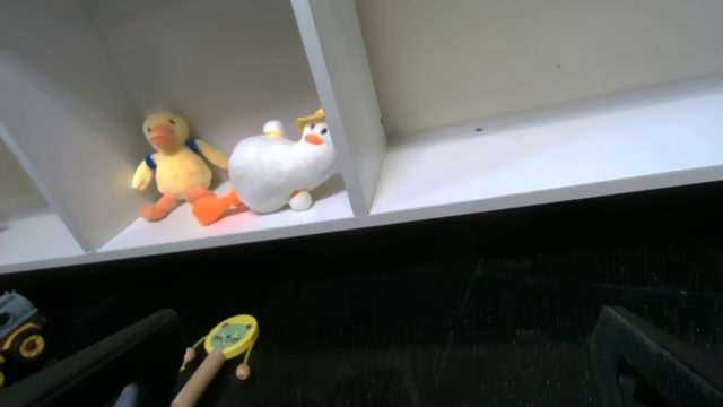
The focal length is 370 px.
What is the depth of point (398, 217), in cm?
31.6
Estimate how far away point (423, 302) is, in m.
0.335
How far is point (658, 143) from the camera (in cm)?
30.6
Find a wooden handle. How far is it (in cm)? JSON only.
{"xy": [197, 383], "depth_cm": 29.7}
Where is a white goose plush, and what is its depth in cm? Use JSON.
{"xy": [279, 165], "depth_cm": 34.3}
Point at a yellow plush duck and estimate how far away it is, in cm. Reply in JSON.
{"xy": [176, 163], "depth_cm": 45.0}
